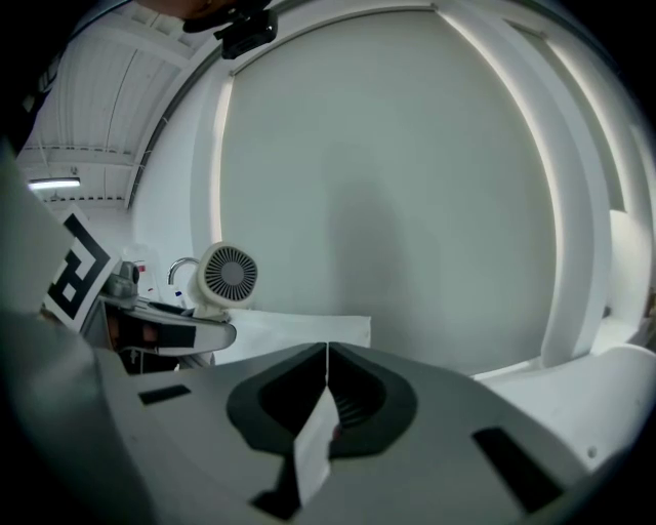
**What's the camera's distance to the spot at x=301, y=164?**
About 51.6 cm

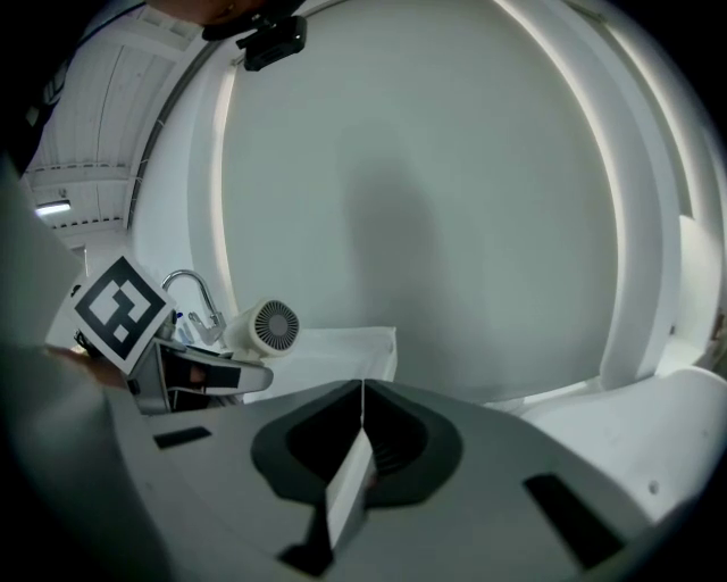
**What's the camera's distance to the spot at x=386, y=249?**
About 43.6 cm

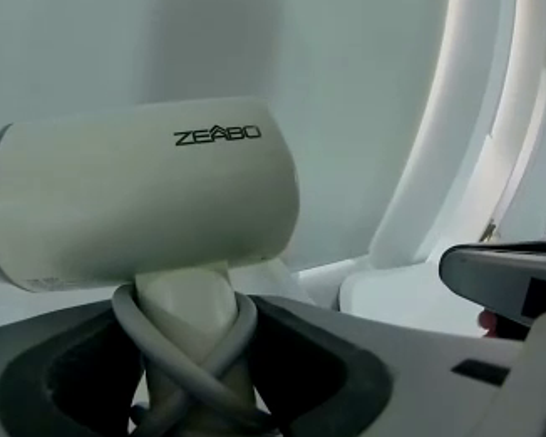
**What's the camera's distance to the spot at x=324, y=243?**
About 83.5 cm

